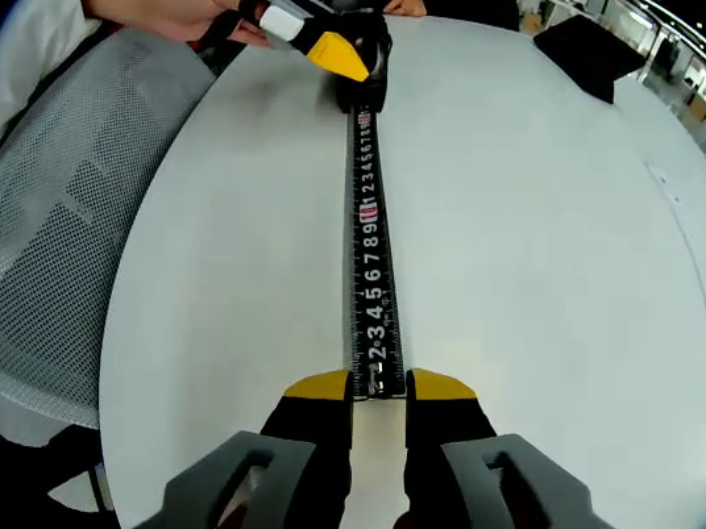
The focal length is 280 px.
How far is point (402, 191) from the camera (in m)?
0.190
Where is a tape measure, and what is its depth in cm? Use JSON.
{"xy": [374, 328], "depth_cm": 12.0}
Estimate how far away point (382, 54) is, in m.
0.190
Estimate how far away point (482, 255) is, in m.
0.166
